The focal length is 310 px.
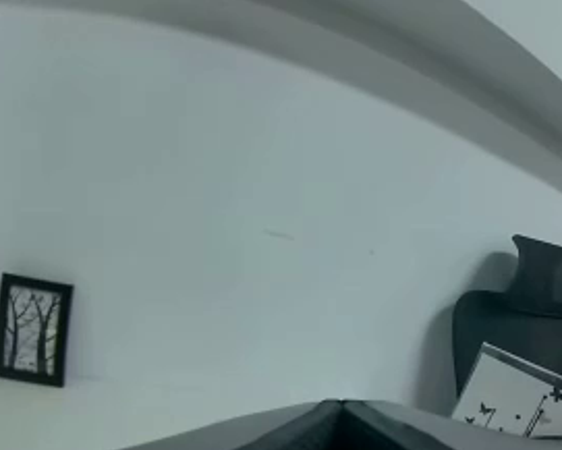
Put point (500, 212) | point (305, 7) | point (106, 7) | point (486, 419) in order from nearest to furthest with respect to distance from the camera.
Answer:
1. point (486, 419)
2. point (106, 7)
3. point (305, 7)
4. point (500, 212)

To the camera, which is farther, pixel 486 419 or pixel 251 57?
pixel 251 57

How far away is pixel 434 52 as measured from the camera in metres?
0.562

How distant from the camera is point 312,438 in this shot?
8.3cm

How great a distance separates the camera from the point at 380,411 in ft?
0.300

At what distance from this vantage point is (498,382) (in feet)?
0.530

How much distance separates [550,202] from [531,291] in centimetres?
33.6

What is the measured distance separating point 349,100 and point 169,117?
11.89 inches

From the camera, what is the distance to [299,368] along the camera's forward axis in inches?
20.27

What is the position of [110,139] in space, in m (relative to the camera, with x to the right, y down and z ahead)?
(-0.256, -0.128, 0.452)

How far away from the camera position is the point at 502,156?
2.038 ft

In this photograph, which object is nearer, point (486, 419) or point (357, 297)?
point (486, 419)

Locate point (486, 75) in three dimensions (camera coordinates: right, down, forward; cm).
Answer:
(43.9, -34.4, 57.0)

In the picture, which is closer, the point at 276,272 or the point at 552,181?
the point at 276,272

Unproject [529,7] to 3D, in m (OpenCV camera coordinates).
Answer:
(0.474, -0.458, 0.442)

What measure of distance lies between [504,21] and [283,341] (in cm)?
69.6

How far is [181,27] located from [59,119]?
9.19 inches

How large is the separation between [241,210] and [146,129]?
190 millimetres

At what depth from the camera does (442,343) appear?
1.924ft

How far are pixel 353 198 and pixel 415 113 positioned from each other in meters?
0.223

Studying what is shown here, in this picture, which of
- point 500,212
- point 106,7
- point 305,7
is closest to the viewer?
point 106,7

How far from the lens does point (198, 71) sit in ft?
1.564

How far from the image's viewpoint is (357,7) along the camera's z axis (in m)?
0.510
